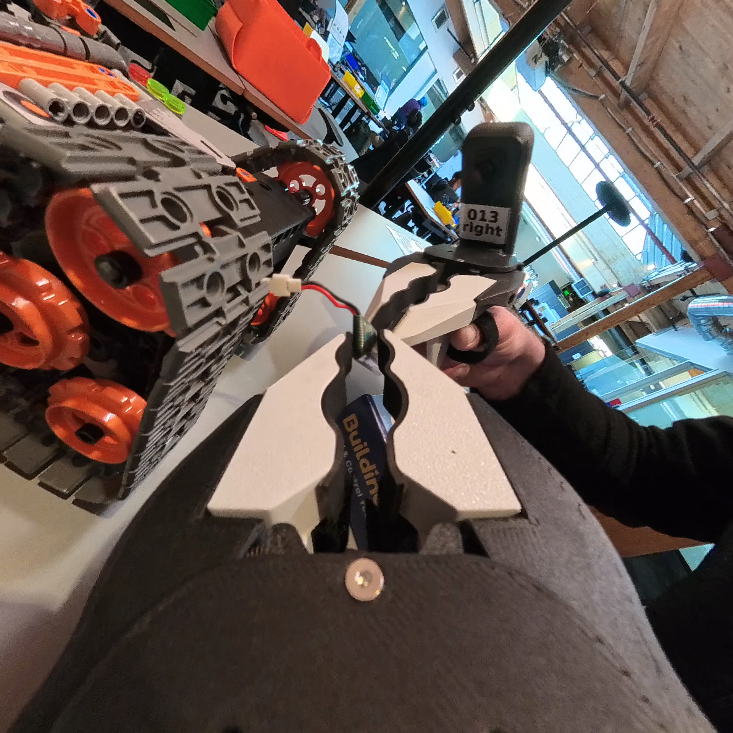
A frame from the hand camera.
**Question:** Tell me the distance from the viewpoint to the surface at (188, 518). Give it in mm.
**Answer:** 62 millimetres

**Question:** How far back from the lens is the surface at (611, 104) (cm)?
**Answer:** 416.5 centimetres

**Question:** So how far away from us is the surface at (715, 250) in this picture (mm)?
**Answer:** 3901 millimetres

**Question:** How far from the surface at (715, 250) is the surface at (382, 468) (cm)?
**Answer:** 596.1 centimetres

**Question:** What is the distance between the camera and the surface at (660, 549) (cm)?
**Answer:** 78.6 centimetres

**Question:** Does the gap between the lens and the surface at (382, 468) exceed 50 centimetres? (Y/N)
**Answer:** N

